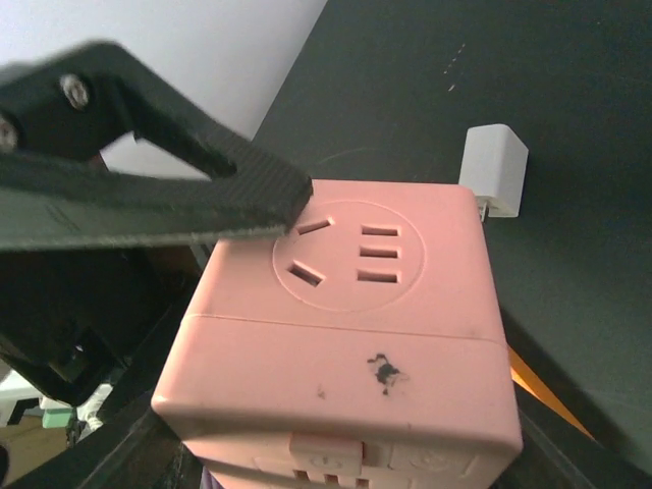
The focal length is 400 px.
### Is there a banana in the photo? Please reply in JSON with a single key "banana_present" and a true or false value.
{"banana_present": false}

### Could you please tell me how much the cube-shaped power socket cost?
Can't tell from the photo

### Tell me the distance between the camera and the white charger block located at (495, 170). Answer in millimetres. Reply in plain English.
That's 257 millimeters.

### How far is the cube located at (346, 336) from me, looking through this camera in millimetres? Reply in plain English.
About 76 millimeters from the camera.

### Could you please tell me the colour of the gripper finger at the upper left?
Black

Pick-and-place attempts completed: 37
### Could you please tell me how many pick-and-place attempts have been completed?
37 attempts

